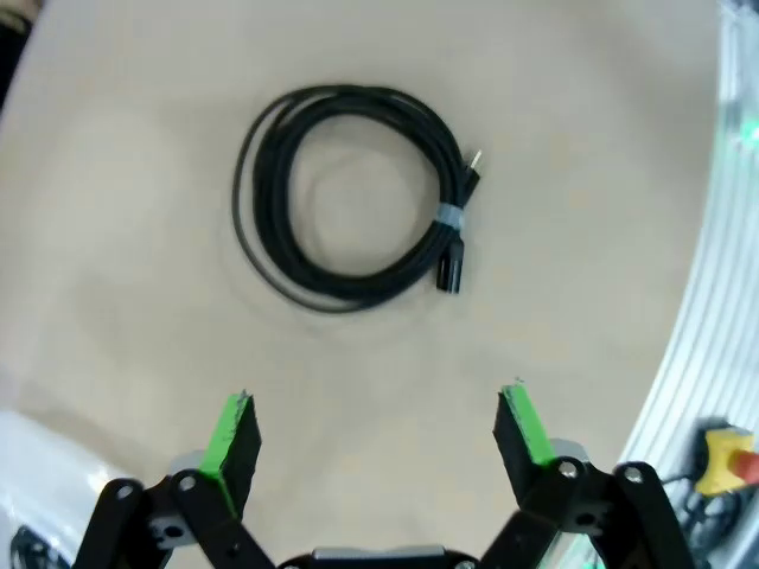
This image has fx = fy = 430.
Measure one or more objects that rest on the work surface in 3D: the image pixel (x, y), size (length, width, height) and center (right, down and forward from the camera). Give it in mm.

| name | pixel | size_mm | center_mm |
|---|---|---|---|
| coiled black cable | [294, 113] | [148, 143, 22] | [-19, -53, 256] |

